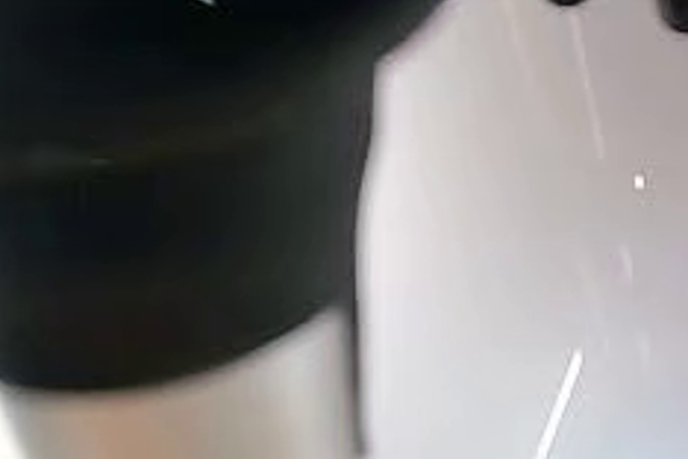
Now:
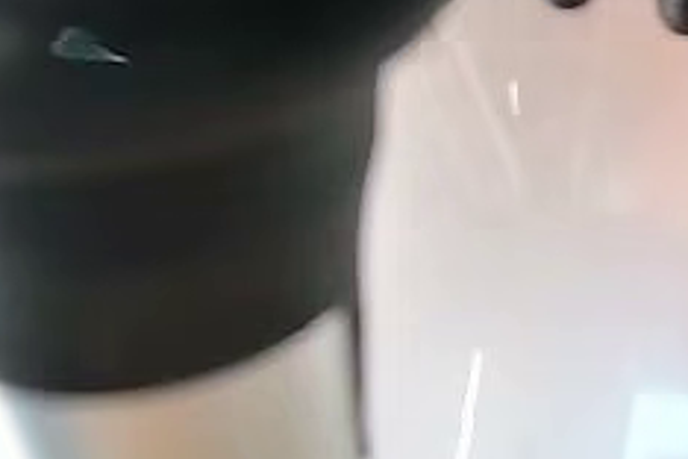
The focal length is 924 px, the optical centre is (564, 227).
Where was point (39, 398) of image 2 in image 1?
on the gripper
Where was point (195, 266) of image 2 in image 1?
on the gripper
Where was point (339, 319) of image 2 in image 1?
on the gripper
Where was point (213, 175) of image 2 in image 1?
on the gripper
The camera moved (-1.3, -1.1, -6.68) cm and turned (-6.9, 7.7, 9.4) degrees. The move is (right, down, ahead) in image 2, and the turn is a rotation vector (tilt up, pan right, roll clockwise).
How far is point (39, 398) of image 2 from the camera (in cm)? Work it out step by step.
Same point in image 1: it moves with the camera, so can't triangulate
Depth by eye ≈ 6.4 cm
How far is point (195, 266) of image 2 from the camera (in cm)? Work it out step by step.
Same point in image 1: it moves with the camera, so can't triangulate
Depth by eye ≈ 6.2 cm
